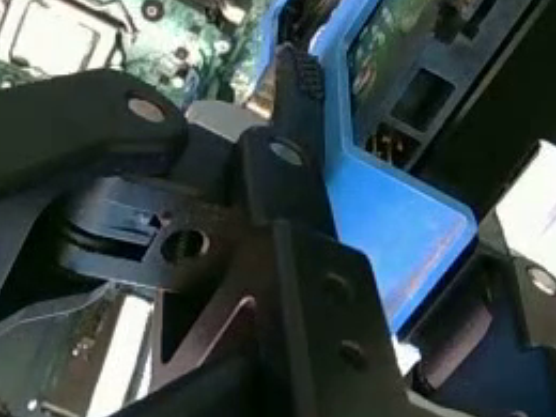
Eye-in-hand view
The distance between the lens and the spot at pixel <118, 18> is 16.6 in.
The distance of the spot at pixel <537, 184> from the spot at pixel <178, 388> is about 17.1 in.
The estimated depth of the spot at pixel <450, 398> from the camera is 4.9 in.
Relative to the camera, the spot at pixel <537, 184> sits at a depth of 19.0 in.
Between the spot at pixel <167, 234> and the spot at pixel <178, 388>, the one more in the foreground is the spot at pixel <178, 388>.
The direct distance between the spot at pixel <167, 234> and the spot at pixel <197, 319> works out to 0.5 in.
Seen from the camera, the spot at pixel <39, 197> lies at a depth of 3.8 in.
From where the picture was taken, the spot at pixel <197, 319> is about 4.4 in away.
